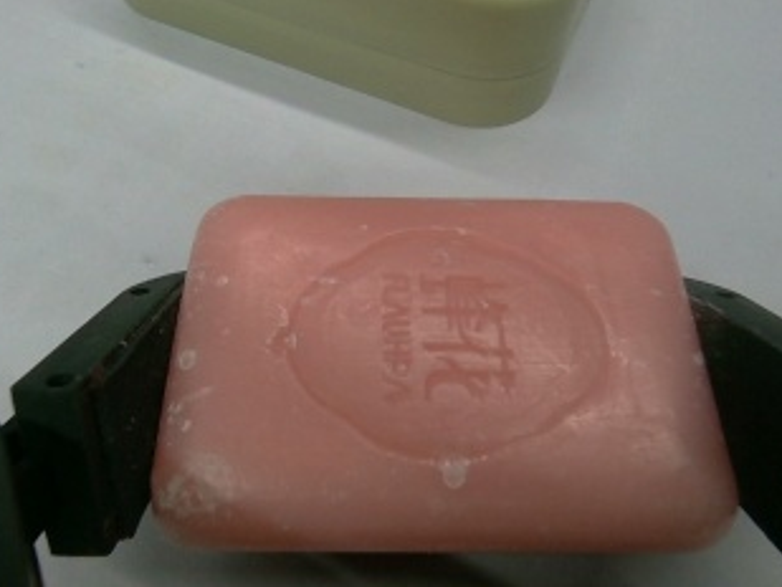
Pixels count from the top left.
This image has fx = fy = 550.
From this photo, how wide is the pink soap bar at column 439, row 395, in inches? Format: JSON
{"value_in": 1.8}
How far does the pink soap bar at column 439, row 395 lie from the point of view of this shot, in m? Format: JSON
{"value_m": 0.068}
